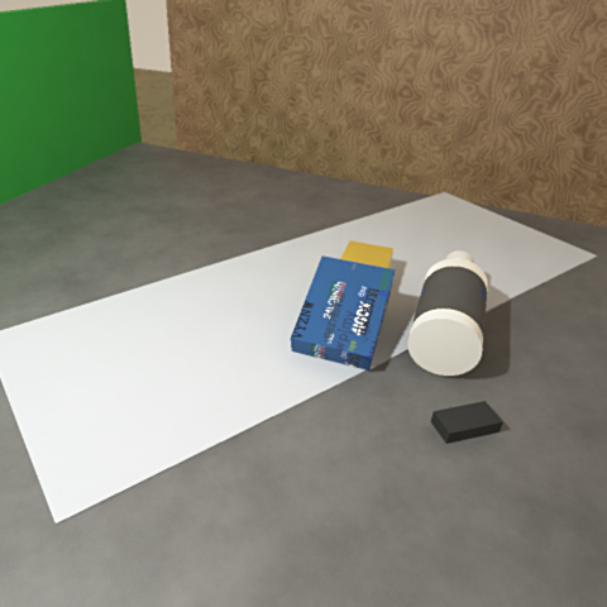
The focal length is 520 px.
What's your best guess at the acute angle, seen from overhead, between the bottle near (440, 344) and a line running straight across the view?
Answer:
72°
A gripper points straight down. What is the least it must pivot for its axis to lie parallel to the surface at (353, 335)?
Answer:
71°
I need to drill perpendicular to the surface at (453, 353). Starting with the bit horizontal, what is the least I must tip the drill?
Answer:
0°
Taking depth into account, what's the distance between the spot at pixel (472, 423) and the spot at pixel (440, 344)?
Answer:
2.8 inches
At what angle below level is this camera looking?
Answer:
34°
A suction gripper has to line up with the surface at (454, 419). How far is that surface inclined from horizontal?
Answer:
0°
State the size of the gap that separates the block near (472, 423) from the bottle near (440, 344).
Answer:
1.3 inches
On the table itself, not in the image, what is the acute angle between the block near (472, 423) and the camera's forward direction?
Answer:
68°
